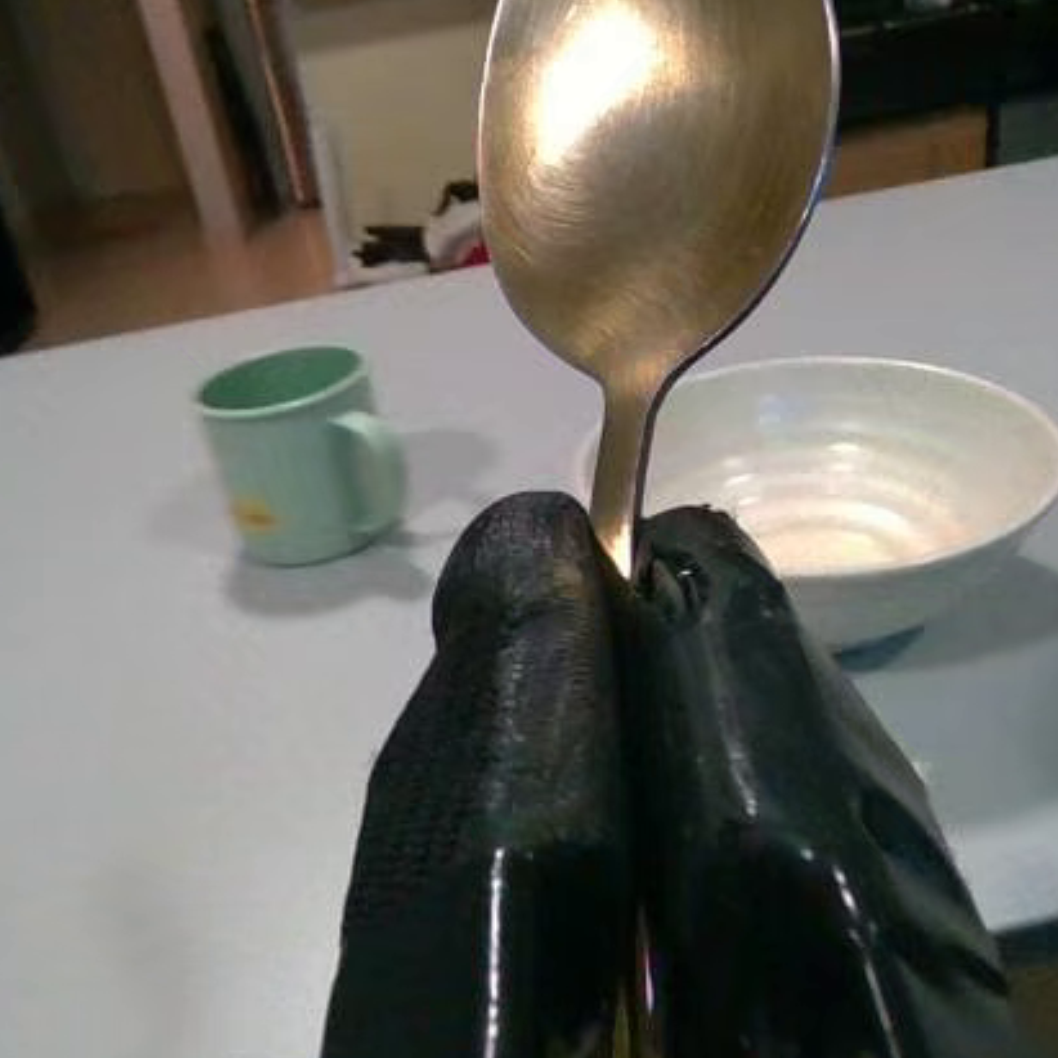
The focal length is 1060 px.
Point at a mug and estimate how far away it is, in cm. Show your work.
Location: (299, 454)
Opposite edges: (222, 482), (391, 427)
Span in the image = sqrt((391 - 222)^2 + (482 - 427)^2) = 178 px
Actual span: about 7.4 cm
Depth = focal length * actual span / span in the image = 1060 * 7.4 / 178 = 44.1 cm
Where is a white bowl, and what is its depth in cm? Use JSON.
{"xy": [855, 482], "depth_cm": 38.8}
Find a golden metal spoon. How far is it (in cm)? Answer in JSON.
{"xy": [652, 75], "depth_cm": 11.5}
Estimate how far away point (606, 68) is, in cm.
11.8
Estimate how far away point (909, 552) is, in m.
0.36
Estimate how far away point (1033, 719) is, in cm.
31.5
